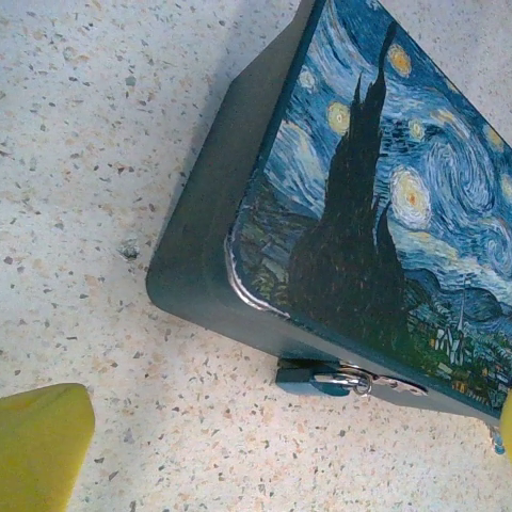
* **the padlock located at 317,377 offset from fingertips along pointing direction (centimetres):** 6.3
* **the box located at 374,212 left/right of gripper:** right
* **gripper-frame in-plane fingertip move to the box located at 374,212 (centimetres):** right 2.6 and up 2.3
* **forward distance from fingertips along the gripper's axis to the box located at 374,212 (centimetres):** 6.3
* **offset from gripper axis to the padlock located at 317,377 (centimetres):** right 0.9 and down 5.0
